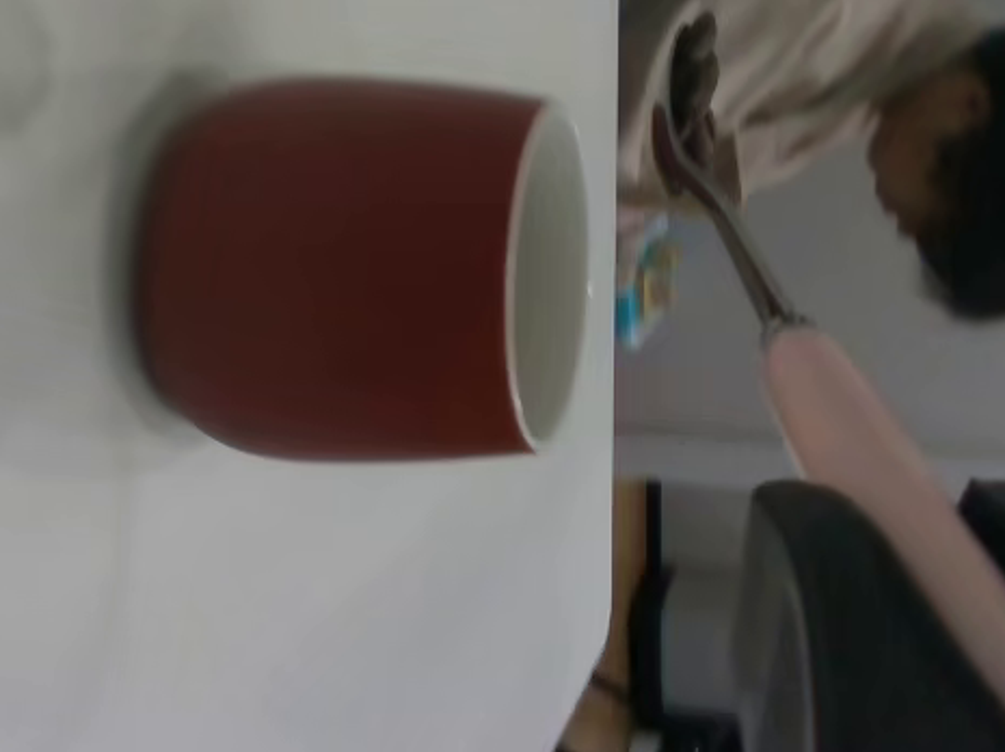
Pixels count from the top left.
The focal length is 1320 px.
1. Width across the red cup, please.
108 mm
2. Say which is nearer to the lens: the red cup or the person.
The red cup
